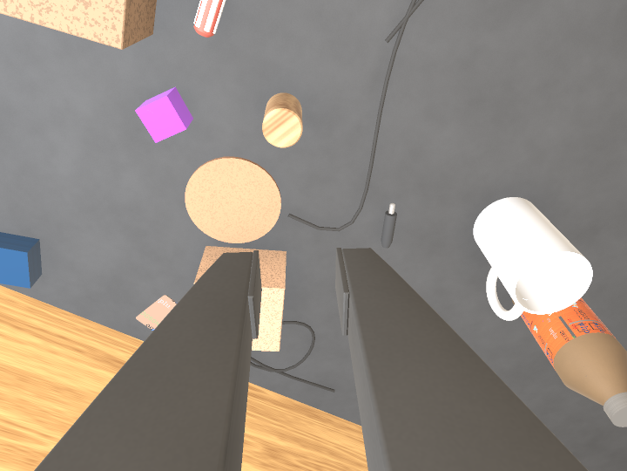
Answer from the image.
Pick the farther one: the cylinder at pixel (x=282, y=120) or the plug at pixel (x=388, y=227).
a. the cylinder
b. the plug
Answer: b
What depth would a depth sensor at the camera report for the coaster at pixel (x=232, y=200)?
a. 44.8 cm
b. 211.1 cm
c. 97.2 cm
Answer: a
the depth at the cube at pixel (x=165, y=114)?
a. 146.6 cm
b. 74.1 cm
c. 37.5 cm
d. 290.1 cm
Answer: c
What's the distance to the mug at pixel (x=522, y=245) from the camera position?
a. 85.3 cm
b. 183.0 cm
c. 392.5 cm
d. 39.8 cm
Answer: d
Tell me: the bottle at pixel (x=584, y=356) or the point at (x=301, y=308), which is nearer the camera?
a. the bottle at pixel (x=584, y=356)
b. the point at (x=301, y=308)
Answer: a
